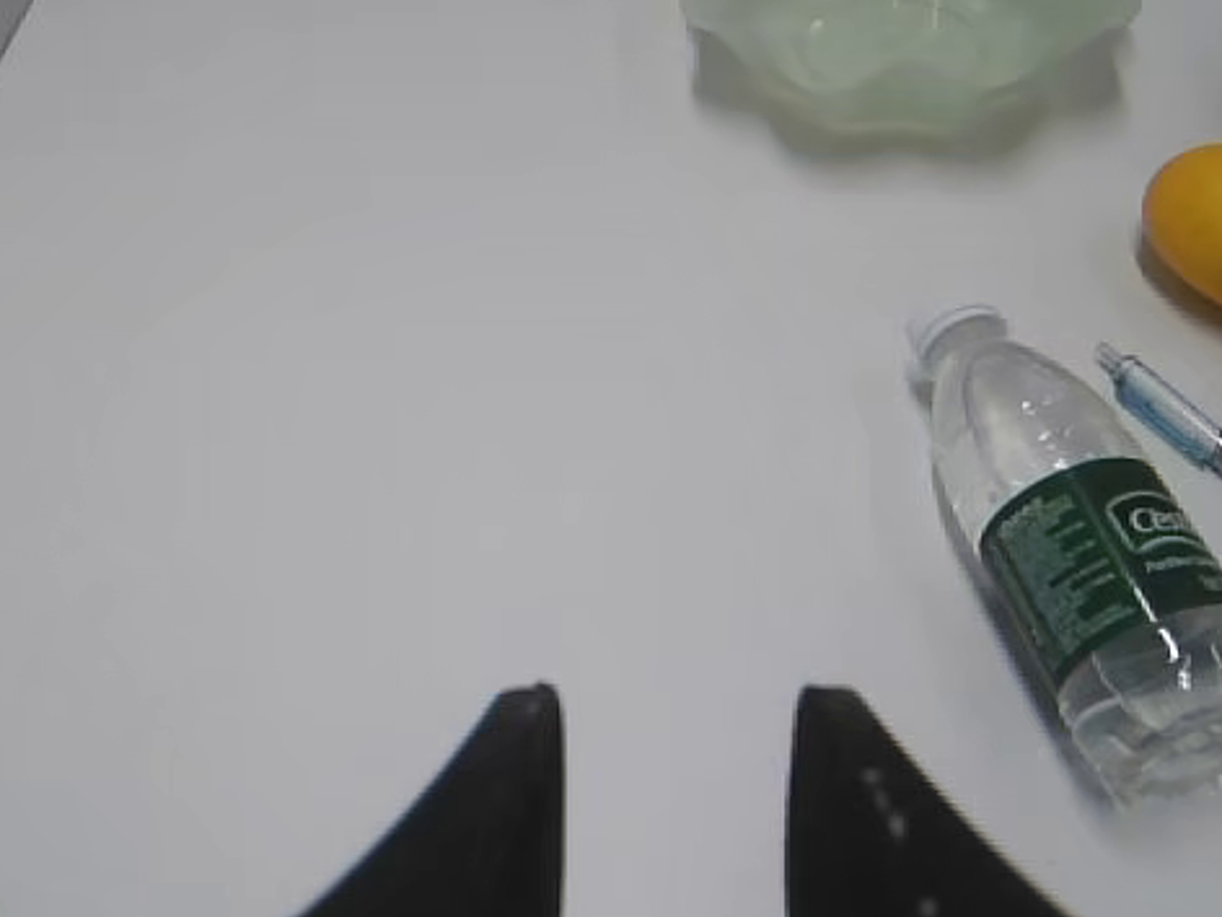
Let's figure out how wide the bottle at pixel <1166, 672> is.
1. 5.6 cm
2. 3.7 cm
1
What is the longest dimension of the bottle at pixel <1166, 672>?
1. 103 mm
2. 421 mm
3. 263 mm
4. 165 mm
4
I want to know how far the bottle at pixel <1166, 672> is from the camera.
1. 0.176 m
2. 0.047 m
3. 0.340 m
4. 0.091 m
3
